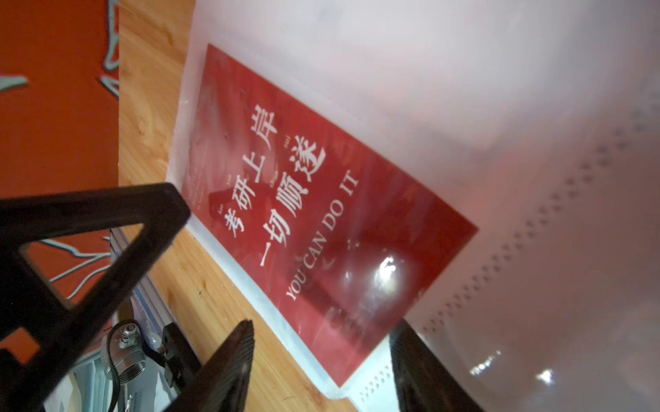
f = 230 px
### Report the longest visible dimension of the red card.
16.8 cm

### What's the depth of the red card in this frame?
10.9 cm

